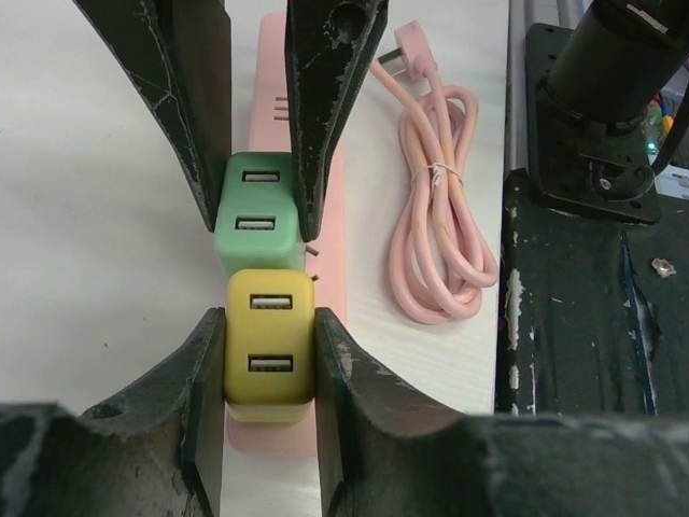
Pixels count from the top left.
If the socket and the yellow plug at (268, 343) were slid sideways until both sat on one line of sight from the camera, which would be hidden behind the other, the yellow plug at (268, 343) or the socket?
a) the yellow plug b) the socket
b) the socket
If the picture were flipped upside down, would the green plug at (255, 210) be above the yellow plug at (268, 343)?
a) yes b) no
b) no
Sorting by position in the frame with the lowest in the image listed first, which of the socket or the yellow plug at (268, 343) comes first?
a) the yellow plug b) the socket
a) the yellow plug
